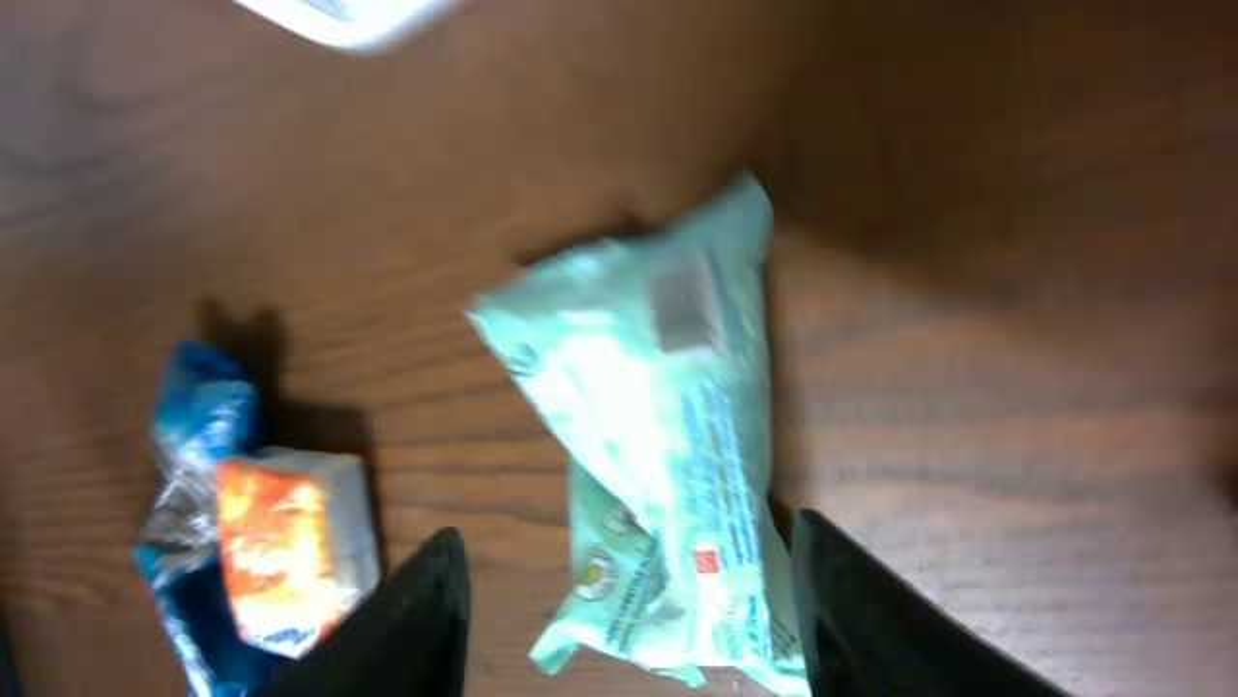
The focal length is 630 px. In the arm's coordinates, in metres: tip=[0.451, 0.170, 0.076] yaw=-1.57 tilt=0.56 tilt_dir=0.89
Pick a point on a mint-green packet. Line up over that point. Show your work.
Mint-green packet: at (625, 332)
Going straight down, the gripper lands at: (714, 484)
Error right in the picture ≈ -0.022 m
Error up in the picture ≈ 0.033 m
Picture right, in the arm's axes = (cos(yaw), sin(yaw)) = (cos(-1.57), sin(-1.57)) = (0.001, -1.000)
Picture up, in the arm's axes = (-sin(yaw), cos(yaw)) = (1.000, 0.001)
Move = error right × picture right + error up × picture up = -0.022 × (0.001, -1.000) + 0.033 × (1.000, 0.001) = (0.033, 0.022) m
New position = tip + move = (0.451, 0.170) + (0.033, 0.022) = (0.484, 0.192) m
Distance to move = √(0.033² + 0.022²) = 0.040 m
Lined up already (within 0.02 m)? 0.040 ≥ 0.02, so no
